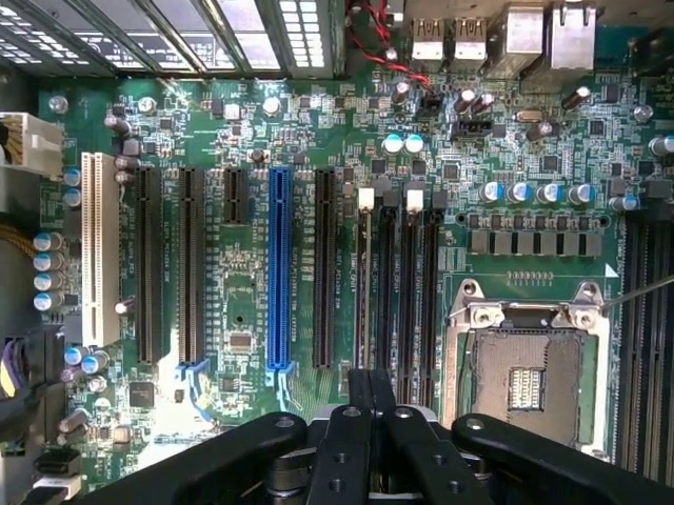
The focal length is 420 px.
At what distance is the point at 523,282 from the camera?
0.629 ft

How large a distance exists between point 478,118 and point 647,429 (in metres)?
0.165

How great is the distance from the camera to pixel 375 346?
0.633ft

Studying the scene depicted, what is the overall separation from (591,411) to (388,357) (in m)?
0.100

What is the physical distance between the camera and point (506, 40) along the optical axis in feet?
0.533

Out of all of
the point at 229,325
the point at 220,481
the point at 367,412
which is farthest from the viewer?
the point at 229,325

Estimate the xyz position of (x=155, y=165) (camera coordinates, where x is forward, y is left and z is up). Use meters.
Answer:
(0.193, 0.085, 0.043)

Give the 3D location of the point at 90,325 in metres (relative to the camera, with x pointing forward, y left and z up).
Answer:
(0.181, 0.108, -0.030)

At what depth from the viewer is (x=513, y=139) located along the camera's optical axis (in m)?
0.190

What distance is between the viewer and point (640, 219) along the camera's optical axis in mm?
186

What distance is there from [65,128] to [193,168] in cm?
6.8

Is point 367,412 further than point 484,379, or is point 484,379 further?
point 484,379

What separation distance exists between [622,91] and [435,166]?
93 millimetres

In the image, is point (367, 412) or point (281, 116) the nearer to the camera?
point (367, 412)

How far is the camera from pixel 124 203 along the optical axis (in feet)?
0.632

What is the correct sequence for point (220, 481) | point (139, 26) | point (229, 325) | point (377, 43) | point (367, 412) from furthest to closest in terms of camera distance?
point (229, 325) > point (377, 43) > point (139, 26) > point (367, 412) > point (220, 481)

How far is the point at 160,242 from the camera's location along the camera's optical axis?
19.3cm

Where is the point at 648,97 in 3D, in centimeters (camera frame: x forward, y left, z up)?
(18.8, -14.3, 7.4)

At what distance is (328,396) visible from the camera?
0.196 m

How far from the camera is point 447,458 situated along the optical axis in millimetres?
84

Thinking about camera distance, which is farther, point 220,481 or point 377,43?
point 377,43

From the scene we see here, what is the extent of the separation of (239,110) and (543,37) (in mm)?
132

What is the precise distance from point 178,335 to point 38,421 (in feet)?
0.226
